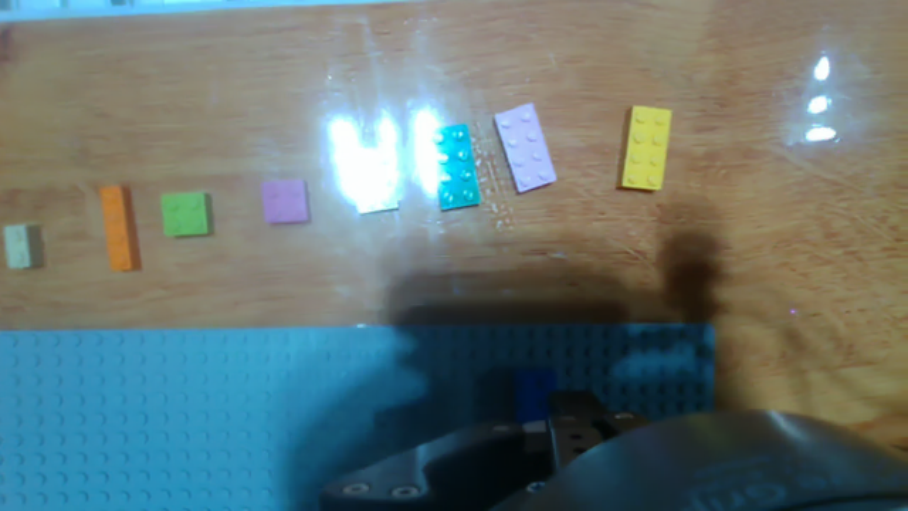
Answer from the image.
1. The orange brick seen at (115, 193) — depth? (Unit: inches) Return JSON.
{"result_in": 9.6}
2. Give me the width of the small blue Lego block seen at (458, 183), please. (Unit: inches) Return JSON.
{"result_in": 0.6}
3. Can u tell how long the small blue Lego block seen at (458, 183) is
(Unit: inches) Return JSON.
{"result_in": 1.3}
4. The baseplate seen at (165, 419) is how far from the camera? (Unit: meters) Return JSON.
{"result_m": 0.256}
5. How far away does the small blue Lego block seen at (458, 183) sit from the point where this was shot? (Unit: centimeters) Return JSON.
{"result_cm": 25.5}
